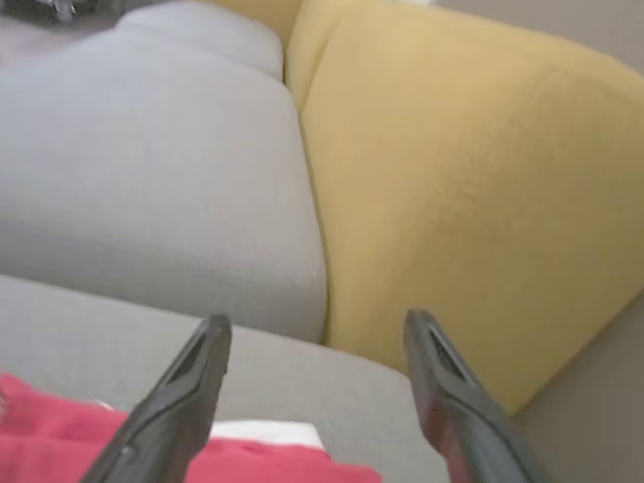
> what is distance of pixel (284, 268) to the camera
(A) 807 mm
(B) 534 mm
B
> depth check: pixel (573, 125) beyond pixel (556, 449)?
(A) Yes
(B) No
B
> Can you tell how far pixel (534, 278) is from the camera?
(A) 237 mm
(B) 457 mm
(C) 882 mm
B
